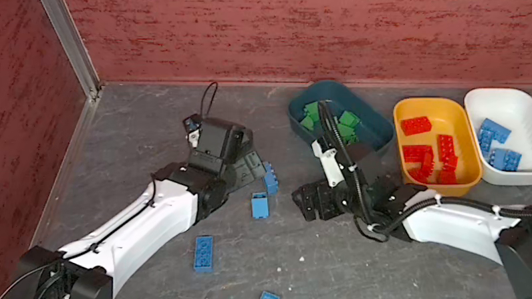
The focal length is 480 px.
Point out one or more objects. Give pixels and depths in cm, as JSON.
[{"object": "blue brick near teal bin", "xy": [204, 246], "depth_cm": 94.0}, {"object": "red long brick", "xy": [418, 125], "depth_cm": 112.7}]
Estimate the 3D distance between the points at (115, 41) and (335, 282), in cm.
76.9
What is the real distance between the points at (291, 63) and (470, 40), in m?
0.436
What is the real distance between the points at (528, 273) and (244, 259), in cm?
57.1
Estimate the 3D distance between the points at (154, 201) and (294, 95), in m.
0.643
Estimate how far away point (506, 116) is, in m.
1.155
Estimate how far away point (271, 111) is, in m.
1.203
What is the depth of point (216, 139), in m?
0.700
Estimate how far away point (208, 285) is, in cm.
91.3
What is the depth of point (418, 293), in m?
0.903
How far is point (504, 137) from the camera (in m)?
1.108
